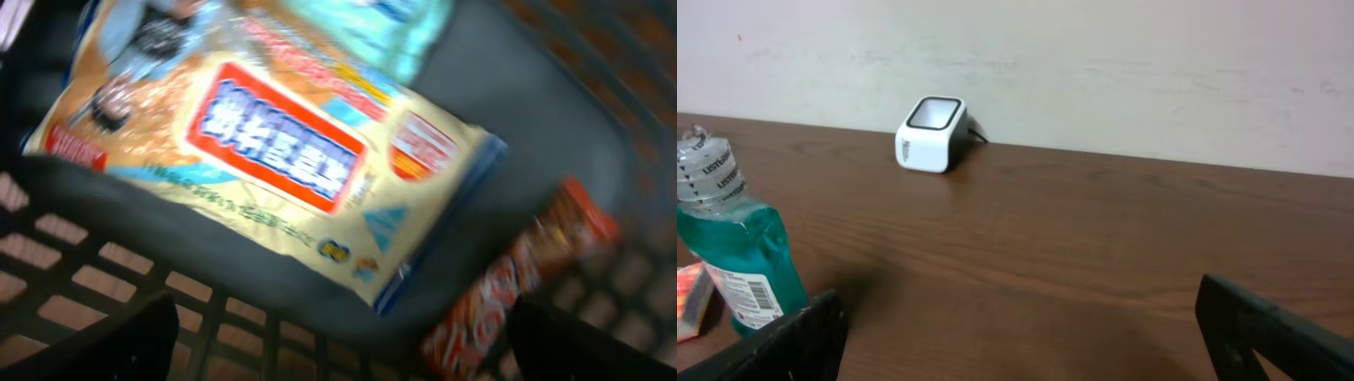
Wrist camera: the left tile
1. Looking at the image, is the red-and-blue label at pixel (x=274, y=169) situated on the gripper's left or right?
The red-and-blue label at pixel (x=274, y=169)? left.
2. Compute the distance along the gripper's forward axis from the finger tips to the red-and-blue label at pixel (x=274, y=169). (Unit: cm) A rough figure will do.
Roughly 9 cm.
